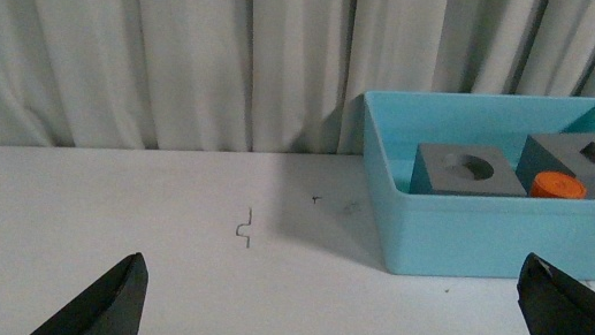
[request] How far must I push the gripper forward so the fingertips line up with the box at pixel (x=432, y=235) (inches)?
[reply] Around 10.1 in.
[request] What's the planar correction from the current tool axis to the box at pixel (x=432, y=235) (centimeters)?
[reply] Right 13.1 cm, then down 20.2 cm.
